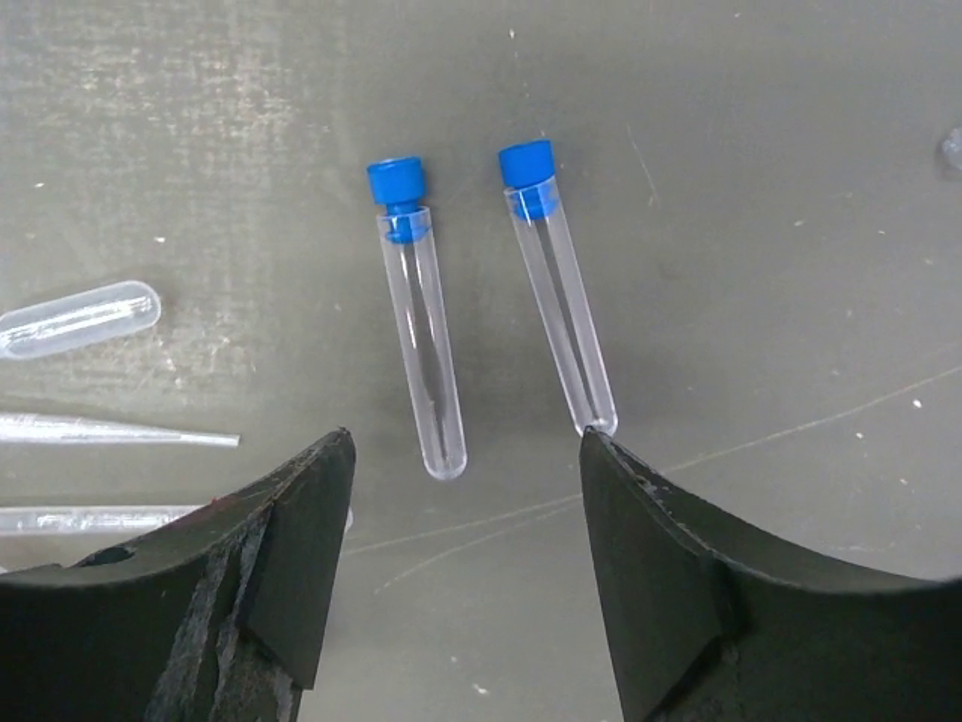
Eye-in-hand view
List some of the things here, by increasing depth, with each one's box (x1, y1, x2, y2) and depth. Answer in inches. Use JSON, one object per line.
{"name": "clear tube with blue cap", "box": [368, 158, 467, 480], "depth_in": 5.5}
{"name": "clear tube with blue cap", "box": [499, 138, 618, 435], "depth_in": 5.6}
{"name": "clear plastic pipette", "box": [0, 280, 161, 359], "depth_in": 5.8}
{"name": "clear plastic pipette", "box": [0, 414, 240, 447], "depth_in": 6.1}
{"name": "clear plastic pipette", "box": [0, 505, 201, 537], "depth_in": 6.6}

